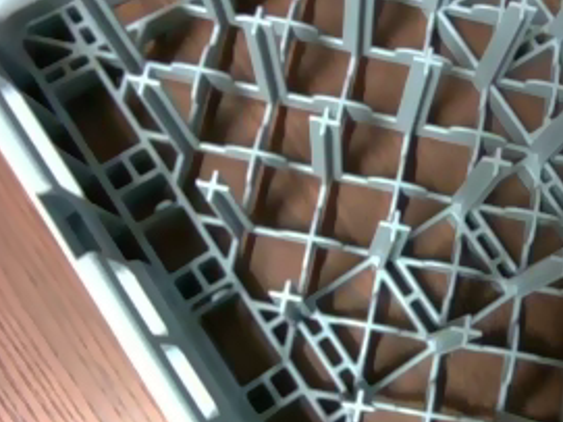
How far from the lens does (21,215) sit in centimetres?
39.1

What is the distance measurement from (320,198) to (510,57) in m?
0.130

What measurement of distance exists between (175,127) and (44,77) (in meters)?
0.076

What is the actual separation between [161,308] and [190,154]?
0.097 meters

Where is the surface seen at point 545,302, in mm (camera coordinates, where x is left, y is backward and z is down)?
(-144, -349, 50)

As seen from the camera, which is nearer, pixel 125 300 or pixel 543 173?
pixel 125 300

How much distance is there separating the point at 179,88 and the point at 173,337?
0.148 metres

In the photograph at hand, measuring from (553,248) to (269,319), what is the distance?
0.159 meters

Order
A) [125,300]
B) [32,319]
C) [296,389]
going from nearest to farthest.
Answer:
[125,300] < [296,389] < [32,319]

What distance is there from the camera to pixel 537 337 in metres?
0.346

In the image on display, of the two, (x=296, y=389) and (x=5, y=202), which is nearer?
(x=296, y=389)

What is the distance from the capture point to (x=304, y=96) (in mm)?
385

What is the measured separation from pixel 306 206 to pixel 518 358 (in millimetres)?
141

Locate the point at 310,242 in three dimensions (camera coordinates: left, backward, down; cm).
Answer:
(-1.7, -35.9, 1.6)

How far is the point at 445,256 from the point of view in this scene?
1.162 ft

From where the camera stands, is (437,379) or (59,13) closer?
(437,379)

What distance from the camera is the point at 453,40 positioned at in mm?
379

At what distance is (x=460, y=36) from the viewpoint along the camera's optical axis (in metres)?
0.384

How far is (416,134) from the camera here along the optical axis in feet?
1.228

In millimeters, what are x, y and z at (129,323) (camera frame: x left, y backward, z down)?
(54, -270, 42)

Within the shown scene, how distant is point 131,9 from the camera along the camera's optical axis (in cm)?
41.0

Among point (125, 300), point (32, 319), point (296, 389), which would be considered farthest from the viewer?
point (32, 319)

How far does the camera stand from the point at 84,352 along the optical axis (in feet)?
1.219
